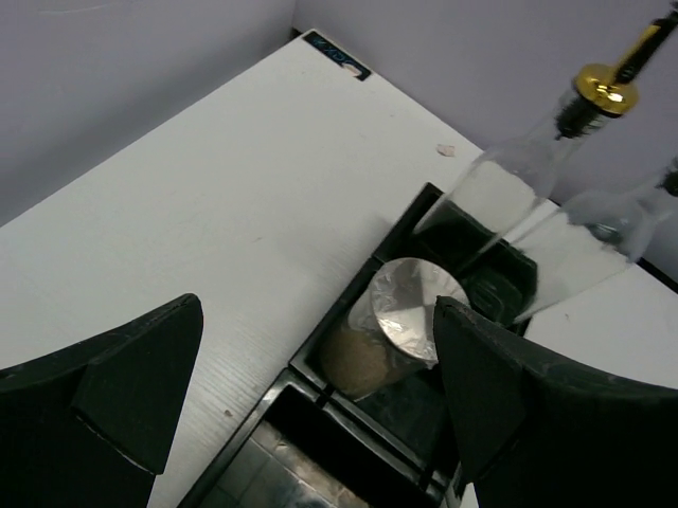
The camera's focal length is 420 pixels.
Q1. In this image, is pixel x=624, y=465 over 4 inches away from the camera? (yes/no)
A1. No

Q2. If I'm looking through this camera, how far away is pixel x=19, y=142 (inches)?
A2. 14.1 inches

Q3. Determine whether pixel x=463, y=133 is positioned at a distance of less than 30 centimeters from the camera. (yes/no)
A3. No

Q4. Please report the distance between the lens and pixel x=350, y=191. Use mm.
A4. 488 millimeters

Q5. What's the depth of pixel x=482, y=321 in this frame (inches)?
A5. 4.5 inches

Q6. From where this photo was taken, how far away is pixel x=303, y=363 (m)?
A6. 0.294 meters

